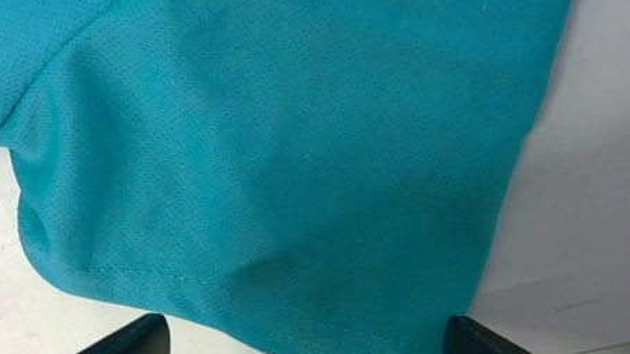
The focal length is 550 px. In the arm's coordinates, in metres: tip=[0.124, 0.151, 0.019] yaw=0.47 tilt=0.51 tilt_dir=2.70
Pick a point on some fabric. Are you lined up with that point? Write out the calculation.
Fabric: at (261, 120)
Spot straight below the gripper: (310, 297)
Error right in the picture: about -0.016 m
Error up in the picture: about 0.048 m
Picture right, in the arm's axes = (cos(yaw), sin(yaw)) = (cos(0.47), sin(0.47)) = (0.892, 0.453)
Picture up, in the arm's axes = (-sin(yaw), cos(yaw)) = (-0.453, 0.892)
Move = error right * picture right + error up * picture up = -0.016 * (0.892, 0.453) + 0.048 * (-0.453, 0.892) = (-0.036, 0.036) m
Target = tip + move = (0.124, 0.151) + (-0.036, 0.036) = (0.088, 0.187) m
Length of the move = sqrt((-0.036)^2 + 0.036^2) = 0.051 m
Lined up (within 0.02 m)? 0.051 >= 0.02, so no
